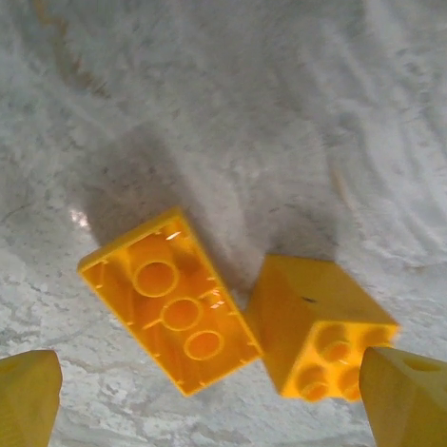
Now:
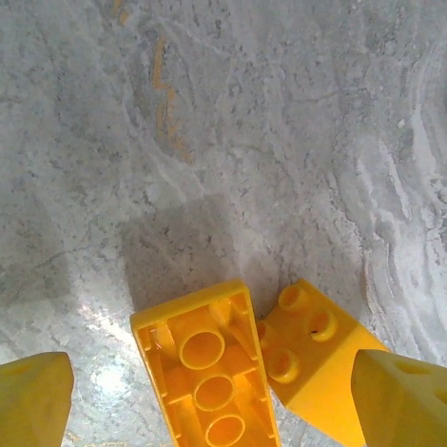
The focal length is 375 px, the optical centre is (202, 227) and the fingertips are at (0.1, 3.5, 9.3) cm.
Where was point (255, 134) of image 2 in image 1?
[168, 48]
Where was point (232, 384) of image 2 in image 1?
[197, 305]
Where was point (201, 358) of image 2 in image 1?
[156, 286]
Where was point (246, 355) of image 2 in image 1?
[205, 277]
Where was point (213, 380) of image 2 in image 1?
[177, 304]
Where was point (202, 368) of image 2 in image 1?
[160, 295]
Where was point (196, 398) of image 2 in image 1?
[164, 320]
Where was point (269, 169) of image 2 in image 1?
[195, 84]
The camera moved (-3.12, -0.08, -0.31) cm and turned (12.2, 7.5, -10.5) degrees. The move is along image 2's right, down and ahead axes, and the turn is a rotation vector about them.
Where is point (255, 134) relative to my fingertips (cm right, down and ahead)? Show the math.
Same point in image 1: (168, 48)
Lens distortion: small
Without the rotation = (168, 48) rotated by (-12.2, -7.5, 10.5) degrees = (147, 129)
Shift in x = 147 − 255 = -108 px
Pixels from centre = 147 − 202 = -55 px
Depth = (focal length × move right − pixels from centre × move ahead) ÷ shift = (375 × (-3.12) − (-55) × (-0.31)) ÷ (-108) = (-1170 − 17.05) ÷ (-108) = -1187.05 ÷ (-108) = 11.0 cm
Right of the camera = (x − centre x) × depth ÷ focal length = (255 − 202) × 11.0 ÷ 375 = 1.6 cm
Down from the camera = (y − centre y) × depth ÷ focal length = (134 − 227) × 11.0 ÷ 375 = -2.7 cm
Offset = (right, down, depth) − fingertips = (1.6, -2.7, 11.0) − (0.1, 3.5, 9.3) = (1.5, -6.2, 1.7) cm
Between the fingers? no
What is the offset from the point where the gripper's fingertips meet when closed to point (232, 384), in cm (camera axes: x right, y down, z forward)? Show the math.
Same point in image 1: (197, 305)
Lens distortion: small
Without the rotation = (197, 305) rotated by (-12.2, -7.5, 10.5) degrees = (122, 388)
Shift in x = 122 − 232 = -110 px
Pixels from centre = 122 − 202 = -80 px
Depth = (focal length × move right − pixels from centre × move ahead) ÷ shift = (375 × (-3.12) − (-80) × (-0.31)) ÷ (-110) = (-1170 − 24.8) ÷ (-110) = -1194.8 ÷ (-110) = 10.9 cm
Right of the camera = (x − centre x) × depth ÷ focal length = (232 − 202) × 10.9 ÷ 375 = 0.9 cm
Down from the camera = (y − centre y) × depth ÷ focal length = (384 − 227) × 10.9 ÷ 375 = 4.6 cm
Offset = (right, down, depth) − fingertips = (0.9, 4.6, 10.9) − (0.1, 3.5, 9.3) = (0.8, 1.1, 1.6) cm
Between the fingers? maybe
